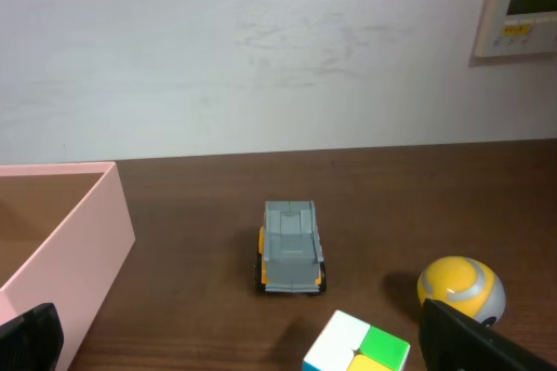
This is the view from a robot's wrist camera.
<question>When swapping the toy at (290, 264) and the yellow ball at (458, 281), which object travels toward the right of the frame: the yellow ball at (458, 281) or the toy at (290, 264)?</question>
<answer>The toy.</answer>
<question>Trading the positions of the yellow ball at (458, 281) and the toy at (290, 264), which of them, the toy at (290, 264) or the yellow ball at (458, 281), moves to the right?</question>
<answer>The toy.</answer>
